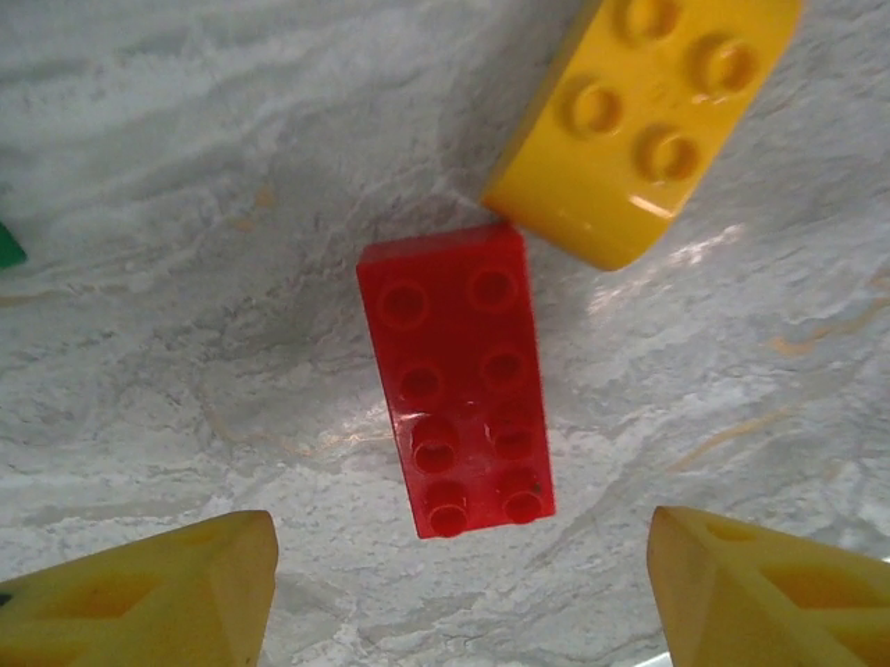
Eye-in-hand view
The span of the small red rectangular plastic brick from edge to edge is 30 mm.
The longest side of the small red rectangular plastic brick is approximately 64 mm.
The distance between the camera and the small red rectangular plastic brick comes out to 101 mm.
